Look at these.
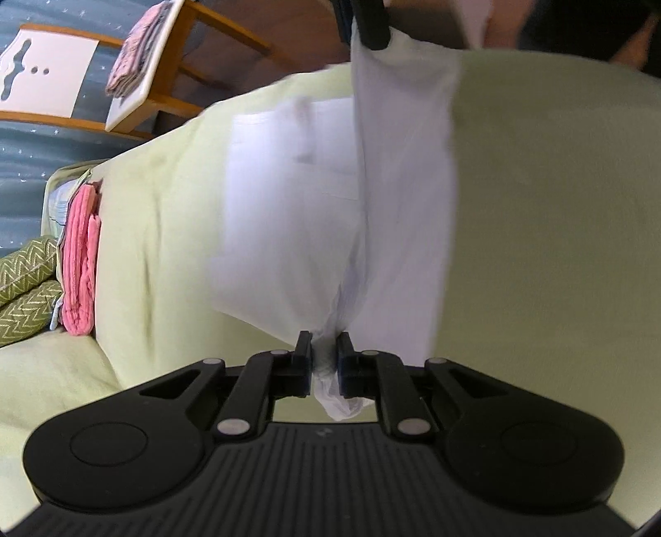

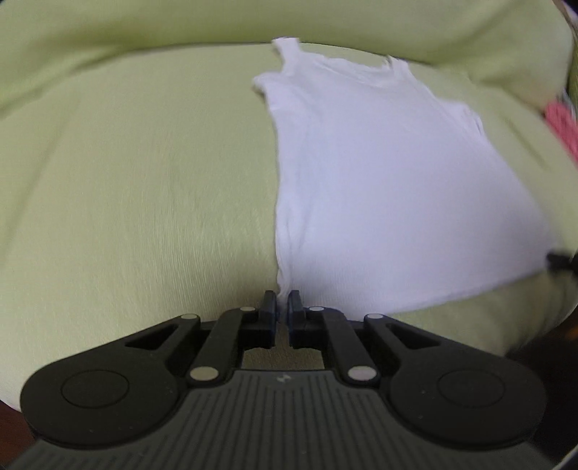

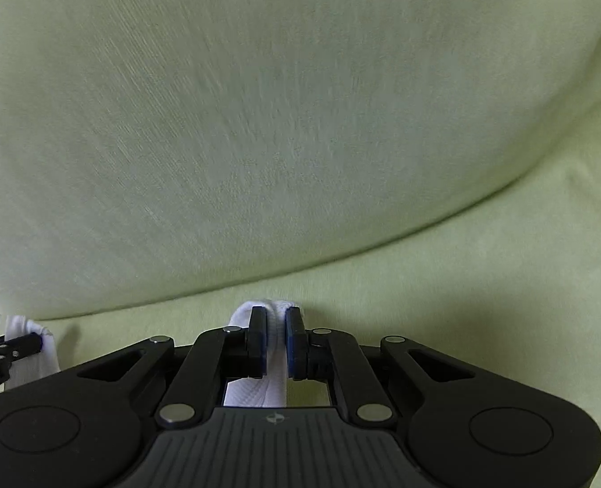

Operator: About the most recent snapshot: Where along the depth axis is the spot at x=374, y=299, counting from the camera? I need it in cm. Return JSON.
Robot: {"estimate_cm": 19.4}
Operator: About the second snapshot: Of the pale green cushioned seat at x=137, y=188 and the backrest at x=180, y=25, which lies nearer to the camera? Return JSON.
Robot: {"estimate": "pale green cushioned seat"}
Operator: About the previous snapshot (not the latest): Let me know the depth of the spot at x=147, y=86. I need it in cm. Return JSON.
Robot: {"estimate_cm": 33.4}
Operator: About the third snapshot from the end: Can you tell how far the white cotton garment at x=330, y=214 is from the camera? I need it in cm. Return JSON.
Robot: {"estimate_cm": 24.9}
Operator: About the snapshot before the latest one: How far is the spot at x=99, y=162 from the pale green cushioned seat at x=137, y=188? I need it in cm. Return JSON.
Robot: {"estimate_cm": 8.1}
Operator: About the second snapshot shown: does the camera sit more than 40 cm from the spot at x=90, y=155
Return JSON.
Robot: {"estimate": false}
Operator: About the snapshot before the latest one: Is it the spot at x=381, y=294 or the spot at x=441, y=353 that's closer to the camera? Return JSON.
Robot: {"estimate": "spot at x=441, y=353"}
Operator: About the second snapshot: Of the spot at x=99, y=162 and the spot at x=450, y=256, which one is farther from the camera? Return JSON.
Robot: {"estimate": "spot at x=99, y=162"}
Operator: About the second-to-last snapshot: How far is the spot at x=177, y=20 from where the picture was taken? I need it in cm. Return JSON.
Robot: {"estimate_cm": 35.4}
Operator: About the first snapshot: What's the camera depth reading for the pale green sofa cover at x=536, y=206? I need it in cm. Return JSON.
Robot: {"estimate_cm": 16.3}
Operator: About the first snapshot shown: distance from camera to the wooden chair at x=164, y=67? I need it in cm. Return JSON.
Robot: {"estimate_cm": 60.4}
